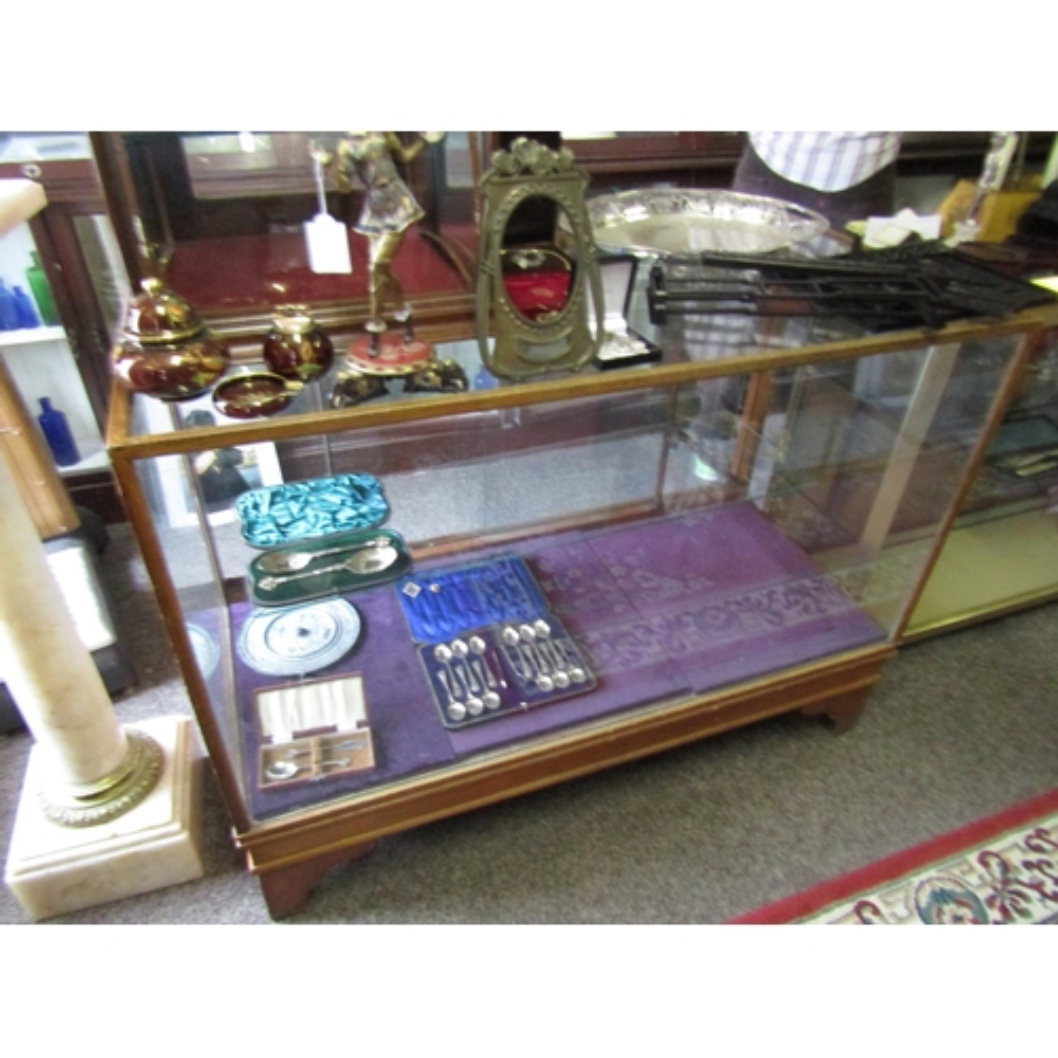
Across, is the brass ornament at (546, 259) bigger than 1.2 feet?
no

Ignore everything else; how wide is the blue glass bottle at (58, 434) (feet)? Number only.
0.2

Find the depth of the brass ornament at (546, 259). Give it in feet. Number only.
5.1

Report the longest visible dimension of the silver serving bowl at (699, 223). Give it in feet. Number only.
1.4

